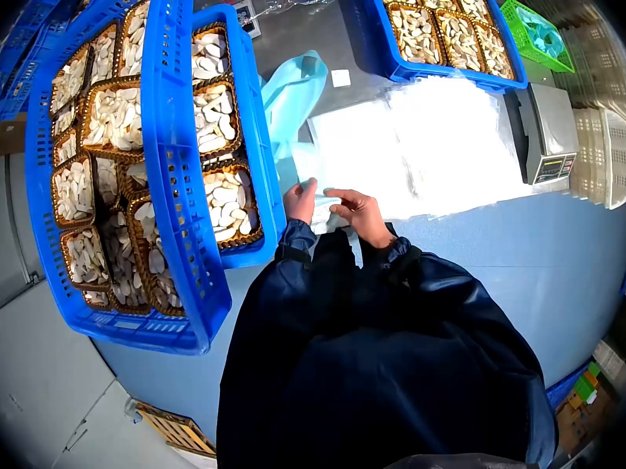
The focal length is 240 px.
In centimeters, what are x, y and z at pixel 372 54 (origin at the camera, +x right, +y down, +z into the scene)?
(14.7, -43.5, 44.9)

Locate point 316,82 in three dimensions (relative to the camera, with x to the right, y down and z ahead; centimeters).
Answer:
(1.0, -34.7, 47.0)

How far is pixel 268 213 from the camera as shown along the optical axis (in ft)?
0.974

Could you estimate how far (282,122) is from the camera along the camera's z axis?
1.654 ft

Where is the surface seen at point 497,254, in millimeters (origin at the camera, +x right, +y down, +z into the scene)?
(1295, 141, 1317)

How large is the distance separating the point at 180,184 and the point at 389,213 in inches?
17.29

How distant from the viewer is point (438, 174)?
500 millimetres

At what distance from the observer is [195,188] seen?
278mm

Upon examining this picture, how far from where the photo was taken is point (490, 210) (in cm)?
116.8

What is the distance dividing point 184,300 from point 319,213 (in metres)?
0.319

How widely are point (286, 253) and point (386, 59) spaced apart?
20.11 inches

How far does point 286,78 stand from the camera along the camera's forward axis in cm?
45.8

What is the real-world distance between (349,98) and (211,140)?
35.7 cm

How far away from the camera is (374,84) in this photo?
1.564 ft

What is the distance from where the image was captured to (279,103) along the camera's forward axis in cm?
49.5

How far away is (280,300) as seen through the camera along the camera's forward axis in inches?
13.20

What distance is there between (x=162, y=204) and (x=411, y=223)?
4.328 feet

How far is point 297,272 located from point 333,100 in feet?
1.312
